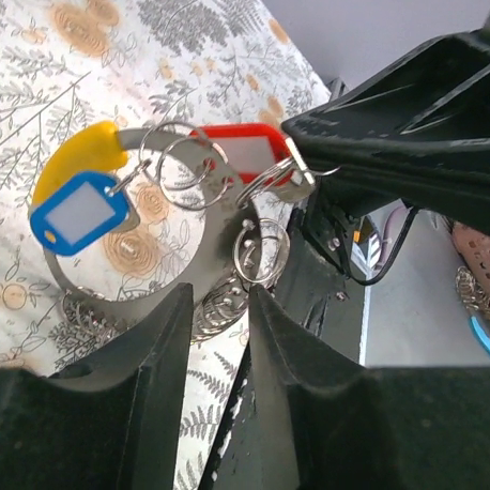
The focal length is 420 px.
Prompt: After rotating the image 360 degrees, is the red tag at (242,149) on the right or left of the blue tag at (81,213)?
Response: right

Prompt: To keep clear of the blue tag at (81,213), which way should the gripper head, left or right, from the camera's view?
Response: right

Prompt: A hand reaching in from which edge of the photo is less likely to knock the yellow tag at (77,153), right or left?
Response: right

